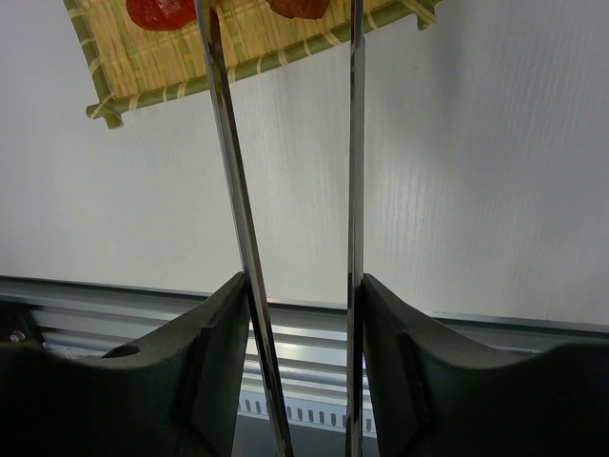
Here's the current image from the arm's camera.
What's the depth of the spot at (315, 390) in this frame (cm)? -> 34.7cm
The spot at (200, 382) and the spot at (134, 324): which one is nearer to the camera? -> the spot at (200, 382)
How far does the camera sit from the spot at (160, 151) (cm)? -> 26.9cm
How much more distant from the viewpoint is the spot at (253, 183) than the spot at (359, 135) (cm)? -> 3.7cm
